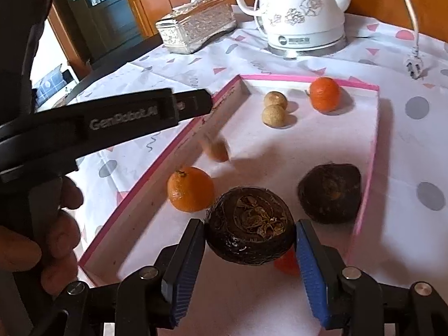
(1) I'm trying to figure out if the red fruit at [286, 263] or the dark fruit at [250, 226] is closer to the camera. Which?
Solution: The dark fruit
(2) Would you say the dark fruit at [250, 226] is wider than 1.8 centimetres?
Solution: Yes
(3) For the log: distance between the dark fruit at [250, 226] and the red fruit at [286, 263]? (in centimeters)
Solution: Approximately 5.9 centimetres
